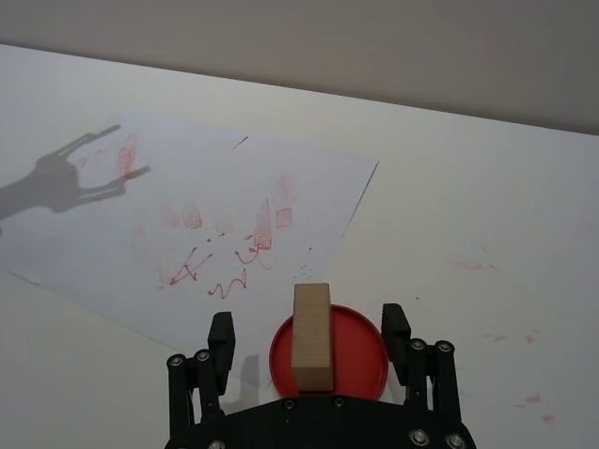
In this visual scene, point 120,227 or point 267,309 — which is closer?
point 267,309

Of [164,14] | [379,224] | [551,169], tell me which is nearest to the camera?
[379,224]

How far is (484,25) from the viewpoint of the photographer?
1.020ft

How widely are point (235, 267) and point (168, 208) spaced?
0.291ft

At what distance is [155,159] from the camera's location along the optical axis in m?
0.353

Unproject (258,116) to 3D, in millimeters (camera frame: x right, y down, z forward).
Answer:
(-44, -115, 392)

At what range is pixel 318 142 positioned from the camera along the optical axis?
13.99 inches

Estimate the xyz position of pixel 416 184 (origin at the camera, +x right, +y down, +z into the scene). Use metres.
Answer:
(0.098, -0.034, 0.311)

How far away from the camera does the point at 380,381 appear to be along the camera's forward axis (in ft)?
0.634

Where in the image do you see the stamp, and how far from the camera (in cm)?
(310, 332), 17.7 cm

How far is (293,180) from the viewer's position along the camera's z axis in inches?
12.74

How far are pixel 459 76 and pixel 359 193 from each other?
0.157 m

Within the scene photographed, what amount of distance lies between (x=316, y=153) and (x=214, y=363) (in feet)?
0.776

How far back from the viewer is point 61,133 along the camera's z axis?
39.2 cm

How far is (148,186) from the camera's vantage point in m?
0.327

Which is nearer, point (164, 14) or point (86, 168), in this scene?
point (86, 168)

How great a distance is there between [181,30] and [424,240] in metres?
0.377

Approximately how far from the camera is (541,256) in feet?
0.834
